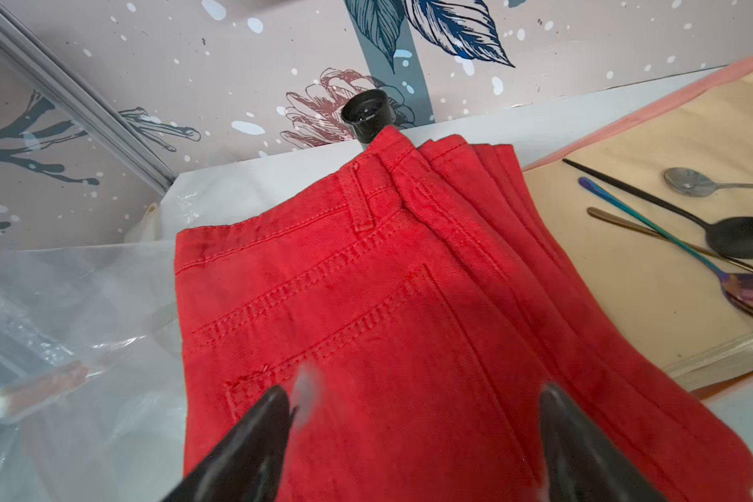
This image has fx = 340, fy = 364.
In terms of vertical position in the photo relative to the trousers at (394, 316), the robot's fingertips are further down.
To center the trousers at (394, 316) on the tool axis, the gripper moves 0.9 centimeters to the left and 4.5 centimeters down.
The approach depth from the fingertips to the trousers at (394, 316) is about 7.9 centimeters.
